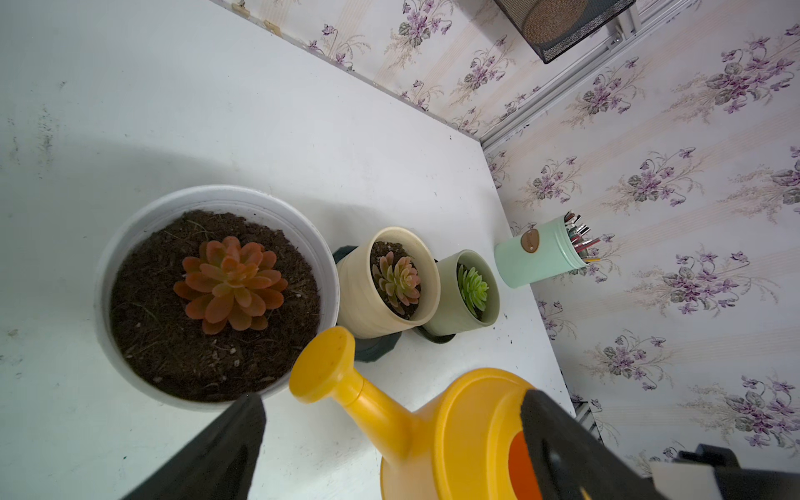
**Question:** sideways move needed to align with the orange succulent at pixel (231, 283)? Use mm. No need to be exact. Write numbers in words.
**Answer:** Left: one hundred one millimetres.

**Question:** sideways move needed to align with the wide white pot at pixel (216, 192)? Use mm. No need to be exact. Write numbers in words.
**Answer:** Left: one hundred nineteen millimetres.

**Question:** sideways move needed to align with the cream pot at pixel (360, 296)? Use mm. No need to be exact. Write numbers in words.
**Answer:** Left: thirty-four millimetres.

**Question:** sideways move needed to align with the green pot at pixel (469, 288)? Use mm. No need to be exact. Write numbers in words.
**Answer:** Right: one hundred one millimetres.

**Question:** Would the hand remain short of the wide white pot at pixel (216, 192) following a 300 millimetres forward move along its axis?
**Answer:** Nope.

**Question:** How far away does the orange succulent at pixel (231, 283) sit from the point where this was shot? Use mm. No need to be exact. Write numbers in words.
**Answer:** One hundred seventy-four millimetres.

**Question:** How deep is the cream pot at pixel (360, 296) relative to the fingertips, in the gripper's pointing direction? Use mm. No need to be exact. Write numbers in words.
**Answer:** One hundred sixty-one millimetres.

